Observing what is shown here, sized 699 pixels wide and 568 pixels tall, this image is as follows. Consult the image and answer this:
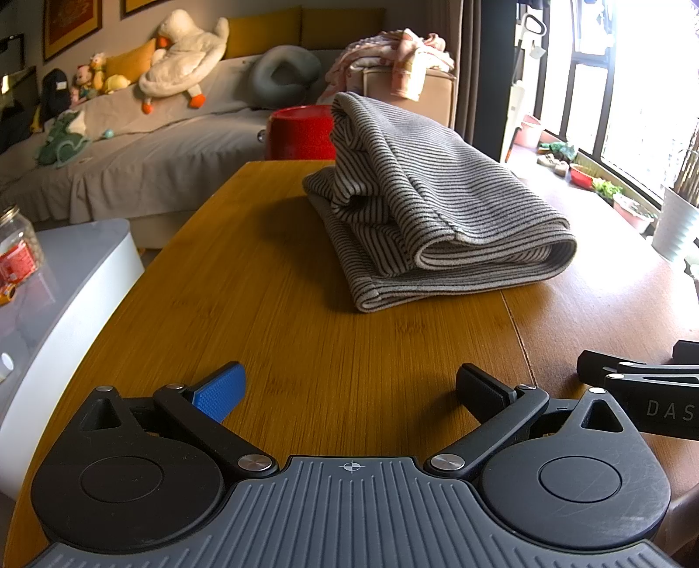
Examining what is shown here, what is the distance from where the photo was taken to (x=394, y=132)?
0.23 metres

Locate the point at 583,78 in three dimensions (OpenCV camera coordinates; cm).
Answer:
(227.0, -204.8, 206.7)

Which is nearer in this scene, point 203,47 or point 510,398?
point 510,398

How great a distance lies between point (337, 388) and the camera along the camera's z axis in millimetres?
150

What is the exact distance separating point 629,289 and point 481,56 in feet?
3.94

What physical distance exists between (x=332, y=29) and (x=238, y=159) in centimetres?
92.0

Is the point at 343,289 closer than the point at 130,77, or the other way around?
the point at 343,289

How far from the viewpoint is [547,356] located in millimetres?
162

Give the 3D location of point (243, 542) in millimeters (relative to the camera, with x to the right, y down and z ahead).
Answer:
(-18, 42, 40)

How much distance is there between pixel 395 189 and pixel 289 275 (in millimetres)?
90

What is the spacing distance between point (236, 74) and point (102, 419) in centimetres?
155.6

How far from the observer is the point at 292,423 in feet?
0.44

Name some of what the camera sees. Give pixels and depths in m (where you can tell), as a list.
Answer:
- wooden table [271, 315]: 0.188 m
- white side table [66, 280]
- red container [302, 131]: 0.551 m
- grey striped garment [437, 206]: 0.189 m
- sofa [131, 166]: 0.864 m

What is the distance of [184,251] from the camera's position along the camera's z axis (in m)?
0.24

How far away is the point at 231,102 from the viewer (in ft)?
4.05

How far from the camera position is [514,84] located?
4.294ft

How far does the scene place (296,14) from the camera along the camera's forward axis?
1126 mm

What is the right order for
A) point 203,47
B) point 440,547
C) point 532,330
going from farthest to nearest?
point 203,47
point 532,330
point 440,547
